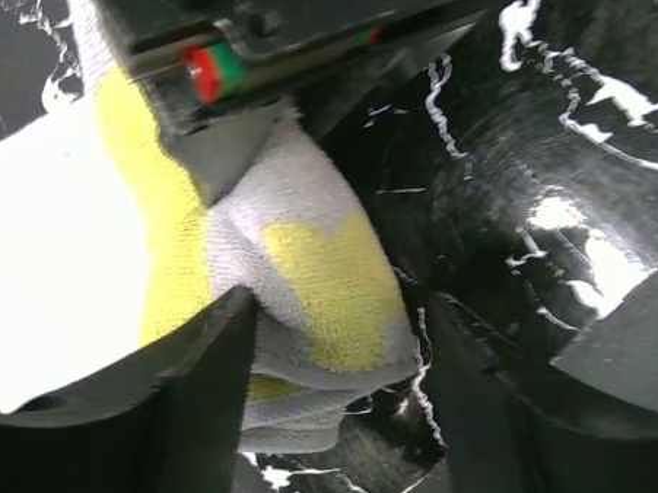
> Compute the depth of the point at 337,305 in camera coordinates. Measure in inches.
About 5.5 inches
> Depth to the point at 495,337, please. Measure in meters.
About 0.110 meters
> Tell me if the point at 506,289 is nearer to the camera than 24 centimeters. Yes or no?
Yes
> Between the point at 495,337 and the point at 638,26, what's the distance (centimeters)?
About 10.7 centimeters
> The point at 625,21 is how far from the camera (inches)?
About 6.2 inches
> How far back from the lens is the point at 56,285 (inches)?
About 8.4 inches
